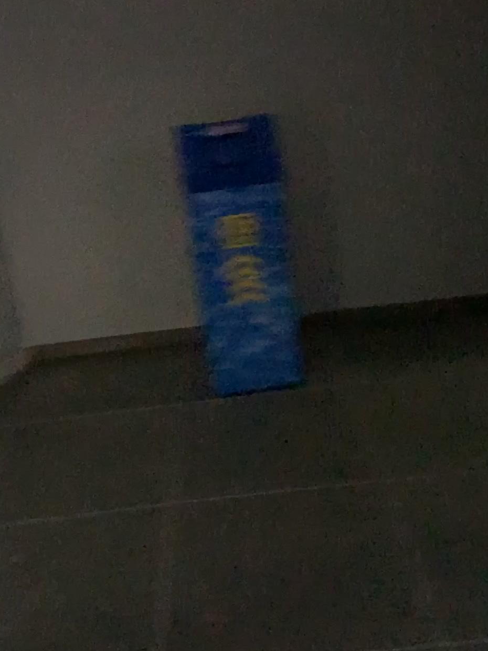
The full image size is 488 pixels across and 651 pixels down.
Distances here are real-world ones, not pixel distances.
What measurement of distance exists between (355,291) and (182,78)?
4.17ft

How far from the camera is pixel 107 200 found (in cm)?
379

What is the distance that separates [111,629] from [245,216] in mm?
1583

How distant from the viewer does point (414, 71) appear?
3.64 m

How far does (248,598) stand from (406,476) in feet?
2.35

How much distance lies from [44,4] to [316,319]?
1874 millimetres

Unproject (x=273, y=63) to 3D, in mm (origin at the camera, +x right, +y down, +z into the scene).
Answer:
(127, -1146, 3617)

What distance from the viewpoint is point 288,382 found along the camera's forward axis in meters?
3.40

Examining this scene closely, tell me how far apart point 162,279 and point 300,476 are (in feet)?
4.90

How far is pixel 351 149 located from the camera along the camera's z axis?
148 inches

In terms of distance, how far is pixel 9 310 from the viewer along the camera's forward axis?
396 centimetres

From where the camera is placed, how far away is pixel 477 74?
3.66 meters

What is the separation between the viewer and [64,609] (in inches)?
88.2

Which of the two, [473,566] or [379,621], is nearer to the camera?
[379,621]

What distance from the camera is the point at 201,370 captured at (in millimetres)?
3491

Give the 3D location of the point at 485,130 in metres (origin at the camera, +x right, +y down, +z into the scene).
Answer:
(1.07, -0.87, 3.74)

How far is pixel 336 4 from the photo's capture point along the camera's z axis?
3537 mm

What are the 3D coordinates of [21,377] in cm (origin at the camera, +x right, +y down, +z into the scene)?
(-102, 24, 382)

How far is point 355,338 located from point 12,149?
1.75 m
